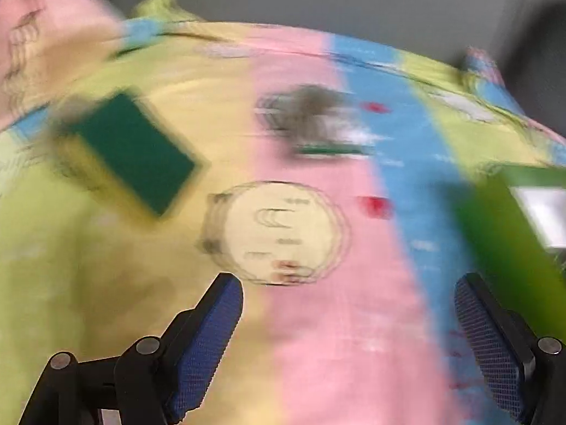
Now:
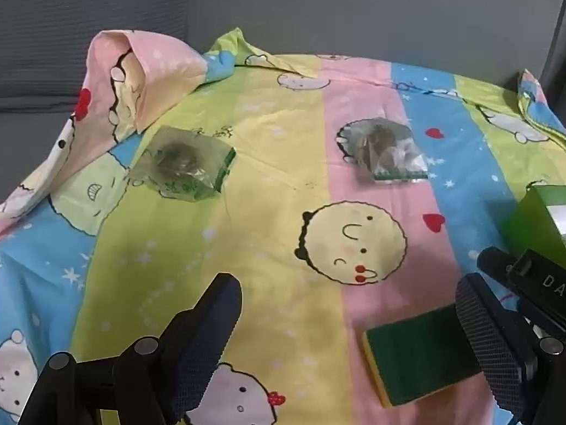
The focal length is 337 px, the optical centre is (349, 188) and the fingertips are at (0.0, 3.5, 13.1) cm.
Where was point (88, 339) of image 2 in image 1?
out of view
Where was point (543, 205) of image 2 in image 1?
[506, 189]
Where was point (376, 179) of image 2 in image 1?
[304, 153]
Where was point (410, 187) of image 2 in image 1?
[346, 165]
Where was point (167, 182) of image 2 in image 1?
[63, 158]
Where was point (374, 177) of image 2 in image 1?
[302, 151]
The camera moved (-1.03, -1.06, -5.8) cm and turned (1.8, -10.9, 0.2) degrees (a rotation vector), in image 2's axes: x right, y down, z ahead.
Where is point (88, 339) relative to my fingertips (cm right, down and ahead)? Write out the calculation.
In image 1: out of view, so can't triangulate
Depth by eye ≈ 19.7 cm
Right of the camera ≈ -21.8 cm
Down from the camera ≈ 12.7 cm
From the fingertips = (right, down, depth) - fingertips = (-21.8, 12.7, 19.7) - (0.0, 3.5, 13.1) = (-21.8, 9.2, 6.6) cm
Would closing now pinch that exact spot? no
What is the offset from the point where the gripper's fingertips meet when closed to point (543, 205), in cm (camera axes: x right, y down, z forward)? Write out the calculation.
In image 1: (506, 189)
Lens distortion: too large to triangulate
Depth by eye ≈ 28.8 cm
Right of the camera ≈ 18.7 cm
Down from the camera ≈ 1.7 cm
From the fingertips = (right, down, depth) - fingertips = (18.7, 1.7, 28.8) - (0.0, 3.5, 13.1) = (18.7, -1.8, 15.7) cm
Would closing now pinch that exact spot? no
